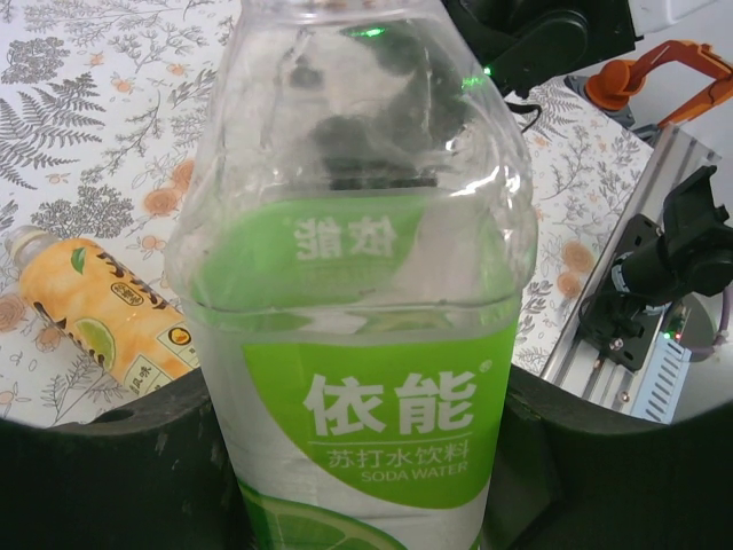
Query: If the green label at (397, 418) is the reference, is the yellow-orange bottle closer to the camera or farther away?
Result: Farther.
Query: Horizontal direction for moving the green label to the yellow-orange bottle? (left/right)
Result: Left.
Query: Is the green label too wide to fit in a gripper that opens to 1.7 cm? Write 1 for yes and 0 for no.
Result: 1
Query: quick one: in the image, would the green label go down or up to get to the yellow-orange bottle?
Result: Up.
